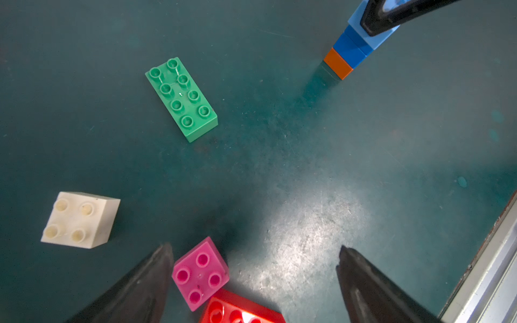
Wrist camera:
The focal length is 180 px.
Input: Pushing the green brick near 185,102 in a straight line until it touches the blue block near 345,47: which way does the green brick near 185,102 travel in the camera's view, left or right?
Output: right
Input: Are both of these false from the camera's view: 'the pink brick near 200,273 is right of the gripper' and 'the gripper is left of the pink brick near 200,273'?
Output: yes
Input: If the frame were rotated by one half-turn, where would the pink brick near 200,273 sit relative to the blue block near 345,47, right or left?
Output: right
